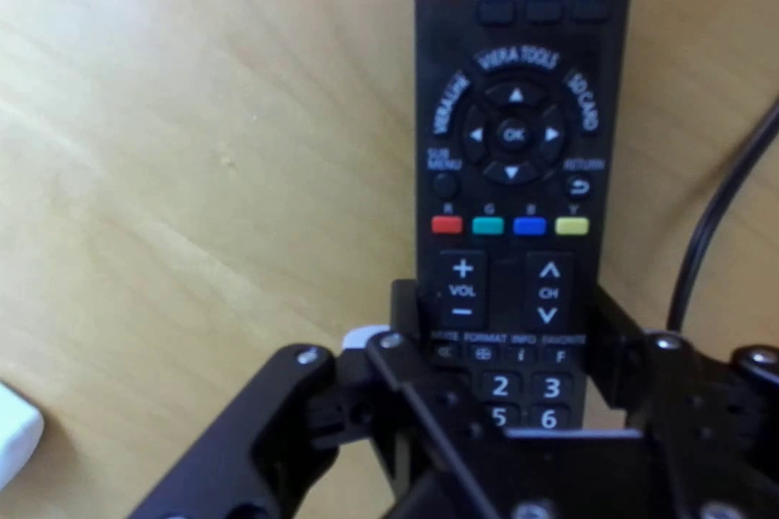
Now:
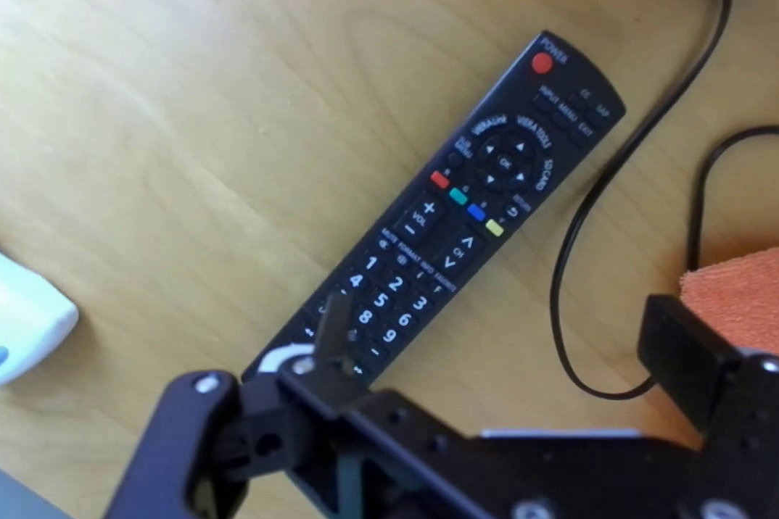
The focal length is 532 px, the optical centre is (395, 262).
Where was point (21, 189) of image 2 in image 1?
out of view
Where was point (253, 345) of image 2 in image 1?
hidden
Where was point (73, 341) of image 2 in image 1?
[45, 453]
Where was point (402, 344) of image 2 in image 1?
hidden
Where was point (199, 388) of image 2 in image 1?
on the gripper
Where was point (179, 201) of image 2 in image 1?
[136, 267]
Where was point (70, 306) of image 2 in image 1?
[30, 414]
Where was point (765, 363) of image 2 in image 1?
on the gripper
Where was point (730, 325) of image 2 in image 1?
out of view
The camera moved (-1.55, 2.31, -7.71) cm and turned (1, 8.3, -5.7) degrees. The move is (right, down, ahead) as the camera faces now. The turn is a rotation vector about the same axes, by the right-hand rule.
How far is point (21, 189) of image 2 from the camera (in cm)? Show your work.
In image 1: out of view, so can't triangulate
Depth: about 24.5 cm
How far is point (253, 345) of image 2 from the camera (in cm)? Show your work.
In image 1: hidden, so can't triangulate
Depth: about 26.8 cm
